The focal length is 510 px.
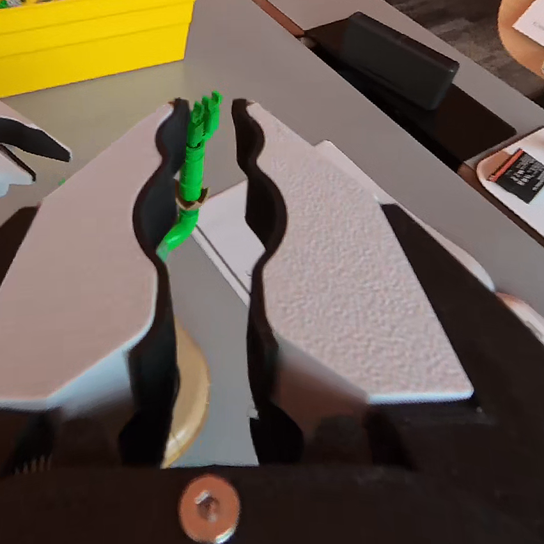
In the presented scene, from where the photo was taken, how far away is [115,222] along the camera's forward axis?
9.0 centimetres

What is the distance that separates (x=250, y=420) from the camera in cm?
35.5

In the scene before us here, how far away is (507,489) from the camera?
6.5 centimetres

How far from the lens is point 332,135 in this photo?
508mm

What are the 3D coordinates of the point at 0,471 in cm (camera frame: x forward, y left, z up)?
(6.1, 3.0, -2.1)

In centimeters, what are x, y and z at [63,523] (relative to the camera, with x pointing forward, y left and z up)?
(5.5, 2.0, -2.3)

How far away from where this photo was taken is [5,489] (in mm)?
56

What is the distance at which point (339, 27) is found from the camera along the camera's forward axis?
0.613 metres

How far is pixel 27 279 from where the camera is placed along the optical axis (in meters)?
0.079

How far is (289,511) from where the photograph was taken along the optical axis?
0.057 m

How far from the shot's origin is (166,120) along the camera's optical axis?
114 millimetres
